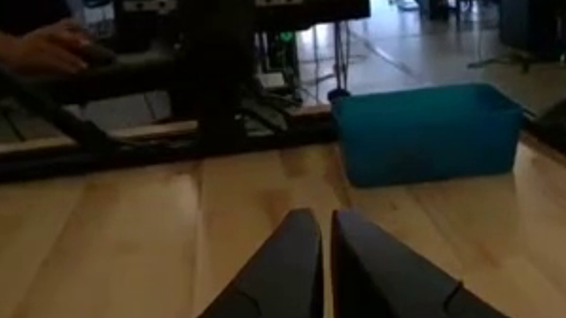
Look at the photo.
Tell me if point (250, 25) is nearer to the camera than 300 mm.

No.

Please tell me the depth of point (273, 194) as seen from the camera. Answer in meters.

0.64 m.

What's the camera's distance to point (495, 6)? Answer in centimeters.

490 cm.

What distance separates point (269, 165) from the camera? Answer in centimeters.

72 cm.

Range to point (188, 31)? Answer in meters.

0.56 m.

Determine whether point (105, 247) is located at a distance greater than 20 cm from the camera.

Yes.

